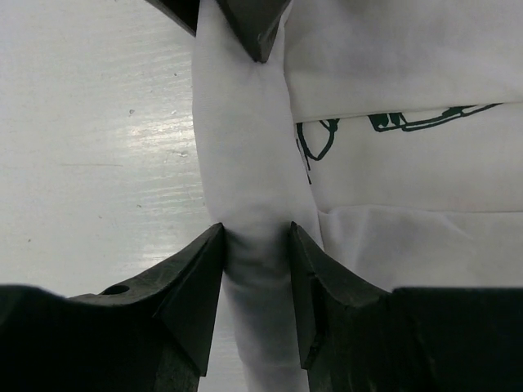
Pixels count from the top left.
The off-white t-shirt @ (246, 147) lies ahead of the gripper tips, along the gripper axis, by 1 in.
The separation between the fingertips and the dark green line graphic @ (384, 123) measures 3 in.
